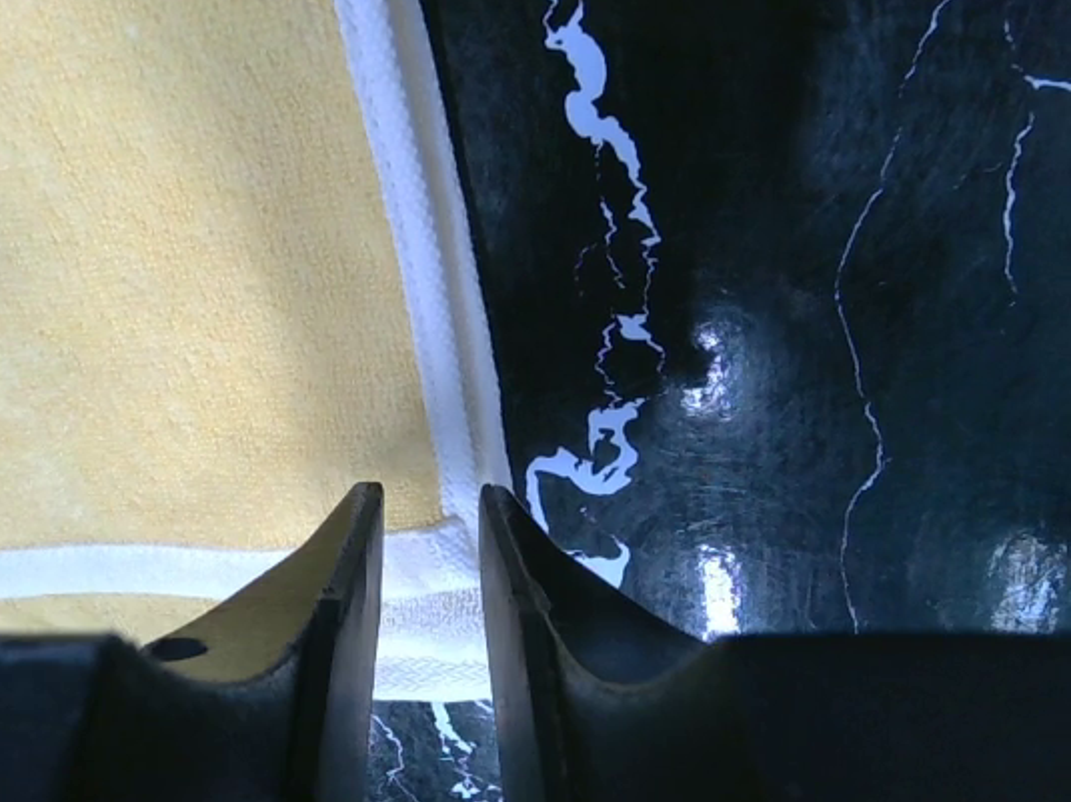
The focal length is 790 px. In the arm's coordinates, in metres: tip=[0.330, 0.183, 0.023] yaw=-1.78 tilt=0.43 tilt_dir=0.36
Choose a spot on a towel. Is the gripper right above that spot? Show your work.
Towel: at (135, 293)
Spot straight below the gripper: (444, 467)
Offset right in the image ≈ -0.061 m
Offset up in the image ≈ 0.034 m
Image right, in the arm's axes = (cos(yaw), sin(yaw)) = (cos(-1.78), sin(-1.78)) = (-0.208, -0.978)
Image up, in the arm's axes = (-sin(yaw), cos(yaw)) = (0.978, -0.208)
Move = offset right × image right + offset up × image up = -0.061 × (-0.208, -0.978) + 0.034 × (0.978, -0.208) = (0.046, 0.053) m
New position = tip + move = (0.330, 0.183) + (0.046, 0.053) = (0.376, 0.236) m
Length of the move = √(0.046² + 0.053²) = 0.070 m
Lined up (within 0.02 m)? 0.070 ≥ 0.02, so no
